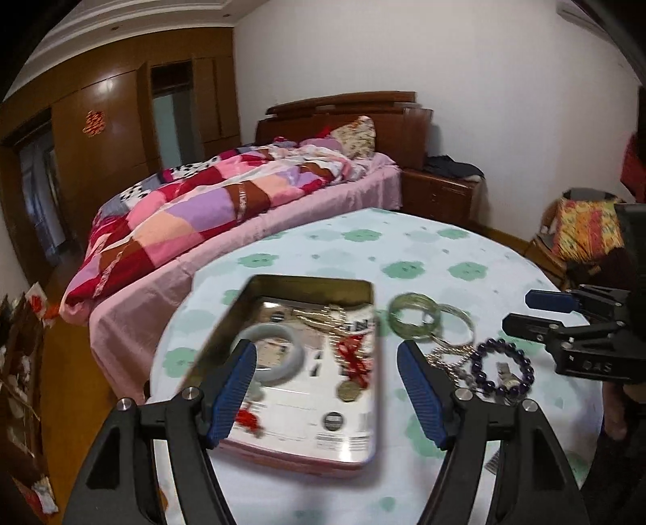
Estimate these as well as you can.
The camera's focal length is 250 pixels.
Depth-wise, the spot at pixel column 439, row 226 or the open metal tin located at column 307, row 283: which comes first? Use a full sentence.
Looking at the spot at pixel column 439, row 226 and the open metal tin located at column 307, row 283, the camera sits closer to the open metal tin located at column 307, row 283.
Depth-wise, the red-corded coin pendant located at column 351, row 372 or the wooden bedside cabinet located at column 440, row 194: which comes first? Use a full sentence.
Looking at the red-corded coin pendant located at column 351, row 372 and the wooden bedside cabinet located at column 440, row 194, the camera sits closer to the red-corded coin pendant.
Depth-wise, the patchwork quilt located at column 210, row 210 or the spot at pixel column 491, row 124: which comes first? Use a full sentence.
Looking at the patchwork quilt located at column 210, row 210 and the spot at pixel column 491, row 124, the camera sits closer to the patchwork quilt located at column 210, row 210.
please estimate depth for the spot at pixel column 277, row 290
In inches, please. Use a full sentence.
Measured from the camera, the spot at pixel column 277, row 290 is 12.0 in away.
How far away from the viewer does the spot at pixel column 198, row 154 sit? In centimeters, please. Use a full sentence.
The spot at pixel column 198, row 154 sits 273.9 cm from the camera.
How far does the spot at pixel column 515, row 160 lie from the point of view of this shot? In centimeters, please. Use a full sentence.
In this image, the depth of the spot at pixel column 515, row 160 is roughly 123.8 cm.
